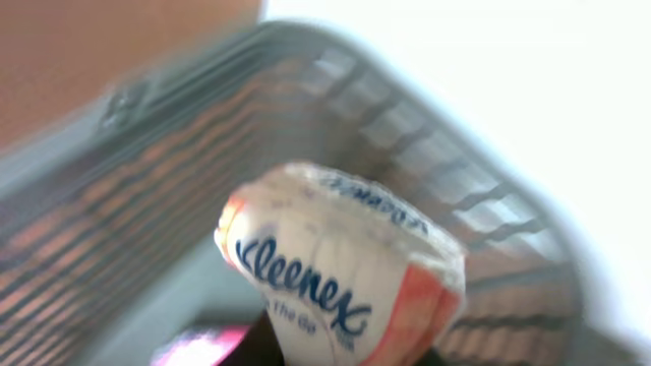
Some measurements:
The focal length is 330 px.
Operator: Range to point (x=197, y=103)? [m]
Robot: 0.225 m
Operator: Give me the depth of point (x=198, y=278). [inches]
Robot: 14.7 in
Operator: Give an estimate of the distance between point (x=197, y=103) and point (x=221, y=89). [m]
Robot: 0.021 m
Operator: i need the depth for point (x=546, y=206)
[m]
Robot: 0.246 m
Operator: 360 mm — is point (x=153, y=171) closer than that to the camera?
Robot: Yes
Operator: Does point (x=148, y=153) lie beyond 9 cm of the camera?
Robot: Yes
